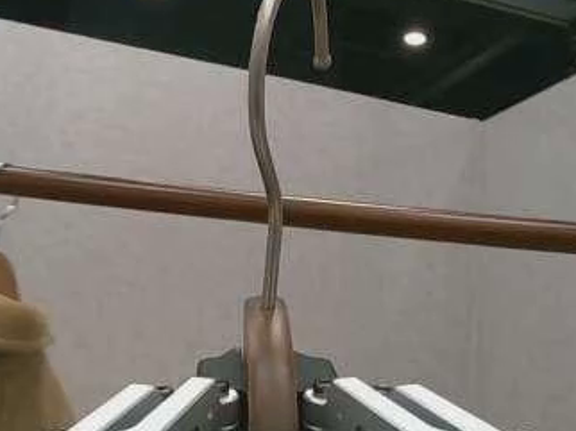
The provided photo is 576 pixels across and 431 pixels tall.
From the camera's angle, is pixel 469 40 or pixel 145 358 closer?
pixel 145 358

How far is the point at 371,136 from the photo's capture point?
2.364 metres

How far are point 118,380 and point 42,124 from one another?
0.799 meters

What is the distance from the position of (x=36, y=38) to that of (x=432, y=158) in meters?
1.331

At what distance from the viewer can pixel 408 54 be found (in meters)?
5.925

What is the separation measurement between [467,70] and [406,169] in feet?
10.877

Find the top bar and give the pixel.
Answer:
(346, 213)

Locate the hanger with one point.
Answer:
(271, 358)

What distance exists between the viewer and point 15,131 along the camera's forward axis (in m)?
2.035

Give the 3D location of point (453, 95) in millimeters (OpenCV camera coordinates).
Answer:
(1378, -1010, 5997)

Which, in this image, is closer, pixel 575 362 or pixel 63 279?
pixel 575 362

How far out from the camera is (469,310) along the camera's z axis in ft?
7.554

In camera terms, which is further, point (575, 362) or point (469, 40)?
point (469, 40)

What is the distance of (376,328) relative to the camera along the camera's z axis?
224.8cm

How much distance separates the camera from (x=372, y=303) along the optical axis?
2.258 m

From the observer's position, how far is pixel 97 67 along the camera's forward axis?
7.014ft

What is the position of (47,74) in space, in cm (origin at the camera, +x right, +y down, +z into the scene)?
(-73.8, -43.5, 209.0)

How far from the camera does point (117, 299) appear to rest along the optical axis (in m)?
2.049

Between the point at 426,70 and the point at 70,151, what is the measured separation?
13.772ft
